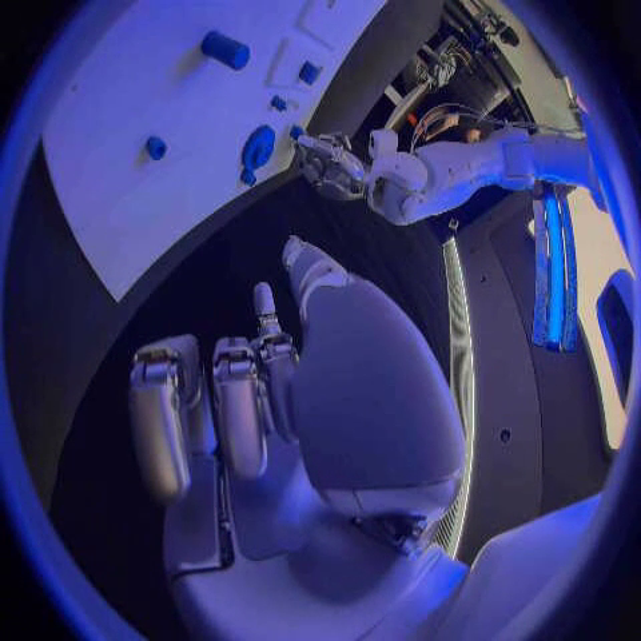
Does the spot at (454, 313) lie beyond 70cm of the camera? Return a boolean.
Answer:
true
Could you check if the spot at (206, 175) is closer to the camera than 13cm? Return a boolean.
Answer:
false
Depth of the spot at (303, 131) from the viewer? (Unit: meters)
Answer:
0.259m
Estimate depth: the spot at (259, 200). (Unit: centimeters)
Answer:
38.5cm
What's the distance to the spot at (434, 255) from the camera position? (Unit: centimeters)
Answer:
183.3cm
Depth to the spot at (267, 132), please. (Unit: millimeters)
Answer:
195mm
